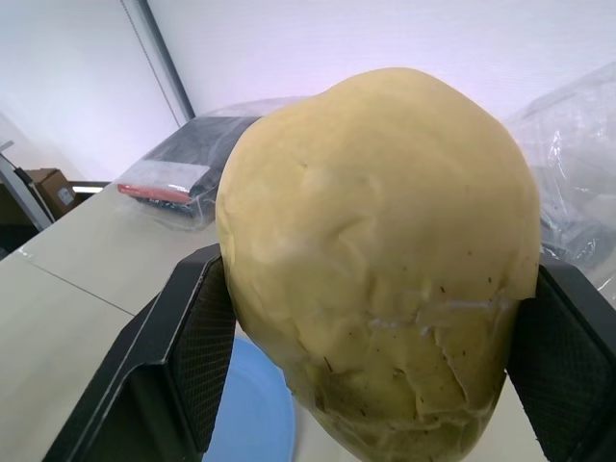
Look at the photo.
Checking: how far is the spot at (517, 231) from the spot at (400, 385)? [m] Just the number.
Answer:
0.033
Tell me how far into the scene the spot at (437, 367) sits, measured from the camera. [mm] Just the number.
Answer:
65
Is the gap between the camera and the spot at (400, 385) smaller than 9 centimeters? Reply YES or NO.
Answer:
YES
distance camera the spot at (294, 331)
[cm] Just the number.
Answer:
6.7
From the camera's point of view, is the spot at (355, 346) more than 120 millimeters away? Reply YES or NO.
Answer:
NO
